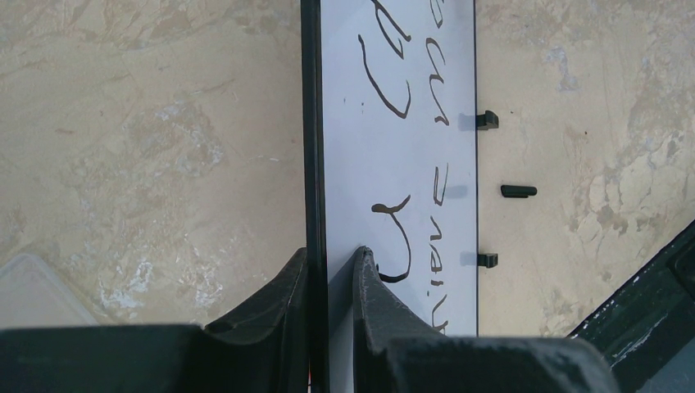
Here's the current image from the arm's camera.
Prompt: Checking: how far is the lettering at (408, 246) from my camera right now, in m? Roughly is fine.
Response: The camera is 0.20 m from the lettering at (408, 246).

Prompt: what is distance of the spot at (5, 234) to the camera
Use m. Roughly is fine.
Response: I'd estimate 0.32 m.

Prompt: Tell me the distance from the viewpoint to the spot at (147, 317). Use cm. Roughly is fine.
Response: Roughly 34 cm from the viewpoint.

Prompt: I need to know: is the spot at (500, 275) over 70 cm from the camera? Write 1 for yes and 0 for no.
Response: 0

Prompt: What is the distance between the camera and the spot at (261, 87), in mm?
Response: I'd say 355 mm.

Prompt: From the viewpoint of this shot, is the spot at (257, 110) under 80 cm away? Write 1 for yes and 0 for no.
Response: 1

